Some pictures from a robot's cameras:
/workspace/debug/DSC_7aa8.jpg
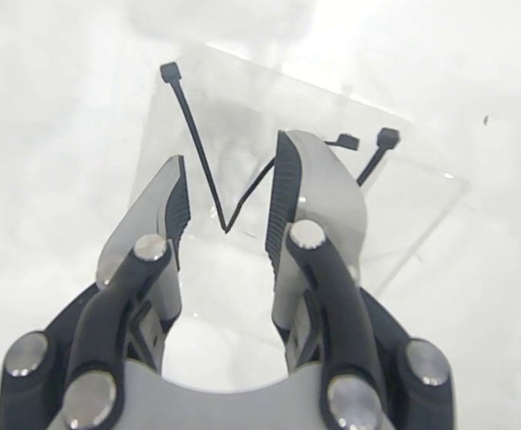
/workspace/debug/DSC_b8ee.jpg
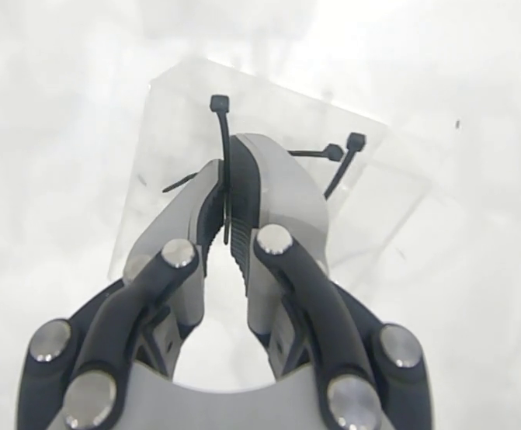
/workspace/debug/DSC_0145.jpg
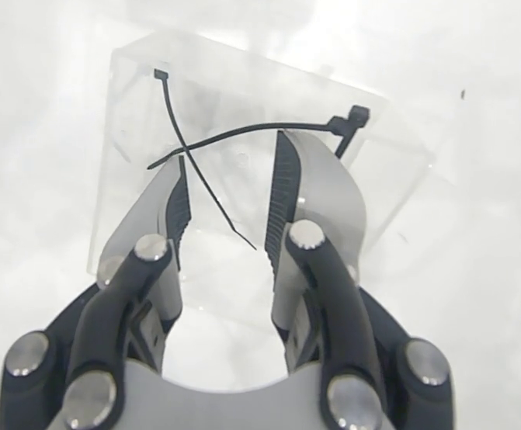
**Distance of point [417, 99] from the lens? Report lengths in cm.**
12.9 cm

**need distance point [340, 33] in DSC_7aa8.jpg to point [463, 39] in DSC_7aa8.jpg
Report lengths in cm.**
4.1 cm

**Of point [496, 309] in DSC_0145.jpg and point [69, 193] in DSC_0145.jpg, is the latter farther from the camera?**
nope

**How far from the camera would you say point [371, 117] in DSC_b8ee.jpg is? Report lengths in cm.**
14.2 cm

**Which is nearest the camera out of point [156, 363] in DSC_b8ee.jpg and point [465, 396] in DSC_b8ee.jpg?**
point [156, 363] in DSC_b8ee.jpg

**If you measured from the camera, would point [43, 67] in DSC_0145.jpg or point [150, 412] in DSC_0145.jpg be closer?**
point [150, 412] in DSC_0145.jpg

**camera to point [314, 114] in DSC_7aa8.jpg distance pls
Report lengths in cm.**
13.5 cm

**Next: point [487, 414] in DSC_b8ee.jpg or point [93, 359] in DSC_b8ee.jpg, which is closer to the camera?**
point [93, 359] in DSC_b8ee.jpg

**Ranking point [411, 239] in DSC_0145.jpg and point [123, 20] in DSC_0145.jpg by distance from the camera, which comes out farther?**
point [411, 239] in DSC_0145.jpg

